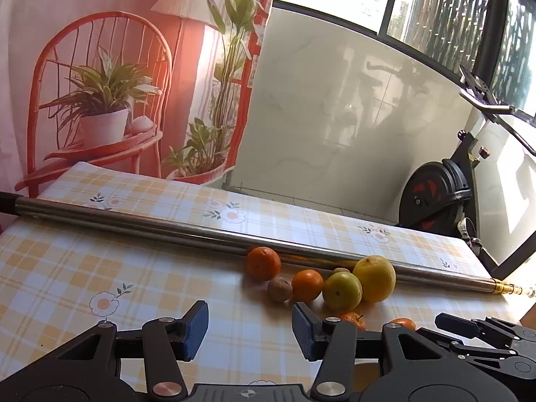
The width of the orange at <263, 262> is 3.8 centimetres.
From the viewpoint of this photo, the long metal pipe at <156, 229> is 31.8 centimetres away.
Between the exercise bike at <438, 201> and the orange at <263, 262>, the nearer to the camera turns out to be the orange.
